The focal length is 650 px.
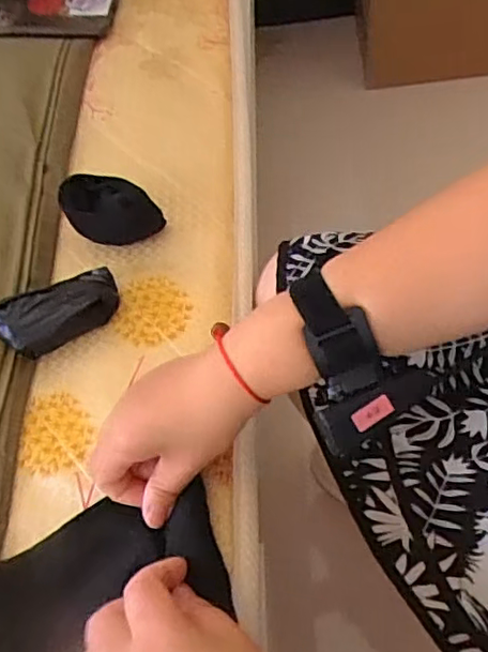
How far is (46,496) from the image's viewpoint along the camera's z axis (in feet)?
1.417

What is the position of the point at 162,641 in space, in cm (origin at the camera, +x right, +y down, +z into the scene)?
(-4.1, 15.7, 31.7)

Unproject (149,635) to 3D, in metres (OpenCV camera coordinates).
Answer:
(-0.047, 0.155, 0.320)

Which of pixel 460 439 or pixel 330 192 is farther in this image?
pixel 330 192

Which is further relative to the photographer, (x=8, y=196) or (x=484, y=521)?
(x=8, y=196)

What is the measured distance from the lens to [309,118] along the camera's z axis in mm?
1158

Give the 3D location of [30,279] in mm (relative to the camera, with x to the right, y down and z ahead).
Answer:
(-171, -37, 520)

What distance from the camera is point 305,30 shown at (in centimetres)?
119.5

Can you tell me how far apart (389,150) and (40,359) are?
2.934ft

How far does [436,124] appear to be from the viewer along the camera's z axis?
3.810 ft

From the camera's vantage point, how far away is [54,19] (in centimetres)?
65.7

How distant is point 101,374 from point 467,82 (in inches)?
35.99

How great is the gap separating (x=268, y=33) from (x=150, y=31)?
24.08 inches

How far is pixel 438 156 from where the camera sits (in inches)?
47.15

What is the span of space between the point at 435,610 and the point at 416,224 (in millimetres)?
293

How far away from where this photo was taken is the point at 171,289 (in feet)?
1.653

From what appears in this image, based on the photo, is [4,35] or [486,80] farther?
[486,80]

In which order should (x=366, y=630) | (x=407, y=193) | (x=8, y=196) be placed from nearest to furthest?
(x=8, y=196) < (x=366, y=630) < (x=407, y=193)

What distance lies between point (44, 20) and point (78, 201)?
9.91 inches

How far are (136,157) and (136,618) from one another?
0.394m

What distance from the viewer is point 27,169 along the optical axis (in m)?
0.572

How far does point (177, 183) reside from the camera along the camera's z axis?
1.833ft

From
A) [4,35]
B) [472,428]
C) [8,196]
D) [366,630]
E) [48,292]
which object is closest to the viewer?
[472,428]
